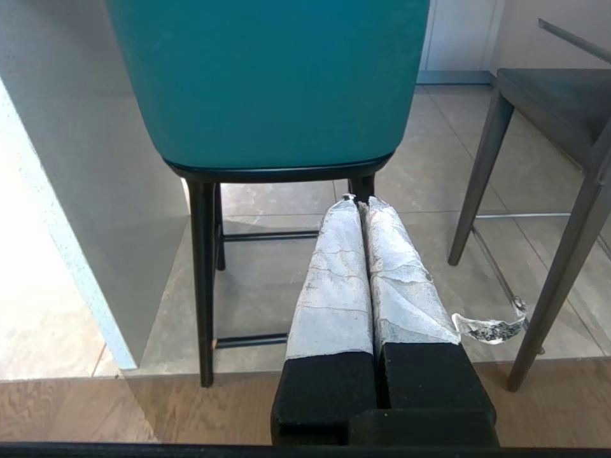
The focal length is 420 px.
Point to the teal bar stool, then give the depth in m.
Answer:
[272, 83], 0.502 m

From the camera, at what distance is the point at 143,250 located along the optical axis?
1.044 meters

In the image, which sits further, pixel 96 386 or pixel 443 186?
pixel 443 186

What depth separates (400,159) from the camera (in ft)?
5.748

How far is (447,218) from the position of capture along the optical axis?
1426mm

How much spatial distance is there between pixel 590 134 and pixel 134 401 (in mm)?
1032

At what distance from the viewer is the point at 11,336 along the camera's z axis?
1.062 meters

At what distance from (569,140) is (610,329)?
0.661m

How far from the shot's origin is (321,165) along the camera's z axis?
604 mm

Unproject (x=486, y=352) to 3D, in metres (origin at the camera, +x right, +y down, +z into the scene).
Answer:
(0.453, 0.308, 1.000)

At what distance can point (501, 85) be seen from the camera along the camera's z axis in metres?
0.897

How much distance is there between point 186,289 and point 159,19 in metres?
0.854

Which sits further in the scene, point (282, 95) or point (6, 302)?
point (6, 302)

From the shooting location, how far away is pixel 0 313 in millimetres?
1126

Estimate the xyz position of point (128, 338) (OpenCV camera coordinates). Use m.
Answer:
(-0.395, 0.246, 0.935)

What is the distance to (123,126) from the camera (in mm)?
947

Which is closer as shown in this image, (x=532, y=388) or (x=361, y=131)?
(x=361, y=131)

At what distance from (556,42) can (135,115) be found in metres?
1.731
